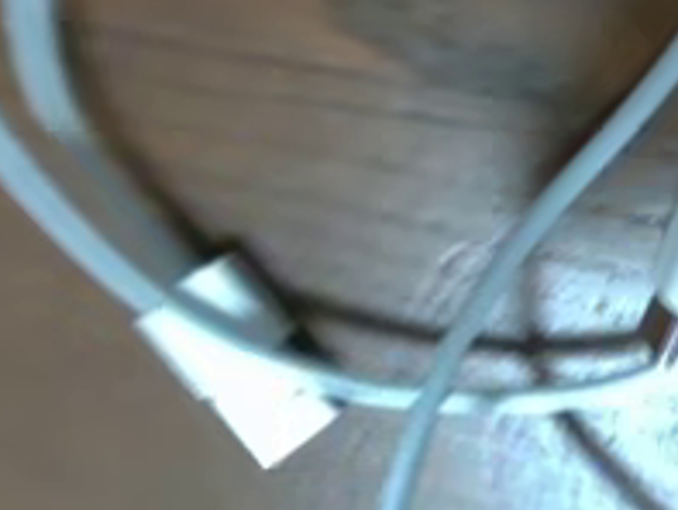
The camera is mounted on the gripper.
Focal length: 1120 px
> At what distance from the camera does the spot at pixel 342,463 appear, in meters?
0.153 m.
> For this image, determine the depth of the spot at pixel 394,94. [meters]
0.129 m.
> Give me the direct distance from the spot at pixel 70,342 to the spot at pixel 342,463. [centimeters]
4.5 cm.
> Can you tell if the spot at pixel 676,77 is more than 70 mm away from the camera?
Yes.
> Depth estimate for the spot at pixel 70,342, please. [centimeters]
16.8 cm.
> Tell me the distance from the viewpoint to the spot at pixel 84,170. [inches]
6.1 in.
